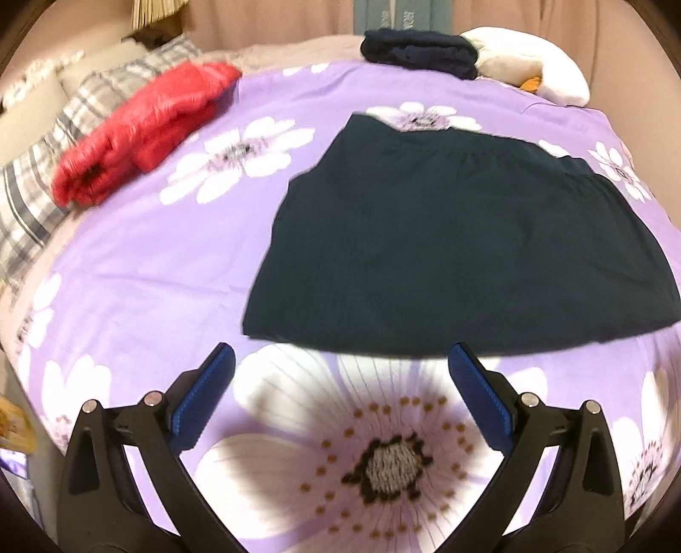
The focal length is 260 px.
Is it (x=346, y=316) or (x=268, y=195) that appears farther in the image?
(x=268, y=195)

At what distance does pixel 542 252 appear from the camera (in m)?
0.189

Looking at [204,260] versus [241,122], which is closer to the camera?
[204,260]

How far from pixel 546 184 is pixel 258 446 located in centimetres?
39.8

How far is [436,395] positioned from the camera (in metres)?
0.149

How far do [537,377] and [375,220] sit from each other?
0.182 meters

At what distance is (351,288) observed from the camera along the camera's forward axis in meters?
0.180

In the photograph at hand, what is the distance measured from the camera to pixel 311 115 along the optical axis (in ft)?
1.504

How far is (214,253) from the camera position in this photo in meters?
0.243

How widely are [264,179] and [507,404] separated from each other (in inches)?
13.44

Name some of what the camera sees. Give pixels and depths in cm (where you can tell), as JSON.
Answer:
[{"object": "white plush duck", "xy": [532, 68]}, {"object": "dark navy garment", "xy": [459, 238], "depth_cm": 20.5}, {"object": "purple flowered bedspread", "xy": [161, 263], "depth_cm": 24.0}, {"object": "red puffer jacket", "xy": [144, 127], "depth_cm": 35.3}]

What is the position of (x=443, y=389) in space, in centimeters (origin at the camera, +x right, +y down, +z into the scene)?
(6.8, 7.9, 15.0)

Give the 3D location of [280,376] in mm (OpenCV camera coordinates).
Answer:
(-40, 71, 163)

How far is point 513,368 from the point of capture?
5.87 inches

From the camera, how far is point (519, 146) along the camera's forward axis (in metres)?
0.294

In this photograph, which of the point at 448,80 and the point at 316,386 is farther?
the point at 448,80

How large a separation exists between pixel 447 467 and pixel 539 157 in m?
0.407

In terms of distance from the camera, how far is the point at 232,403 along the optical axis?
0.150m
